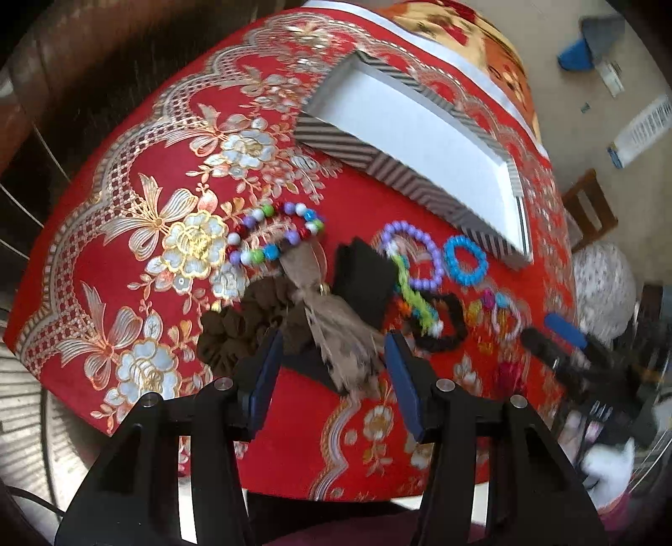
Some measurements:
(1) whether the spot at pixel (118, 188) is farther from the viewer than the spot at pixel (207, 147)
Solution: no
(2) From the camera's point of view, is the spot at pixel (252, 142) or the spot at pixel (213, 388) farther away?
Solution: spot at pixel (252, 142)
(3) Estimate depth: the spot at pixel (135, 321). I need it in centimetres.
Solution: 14.3
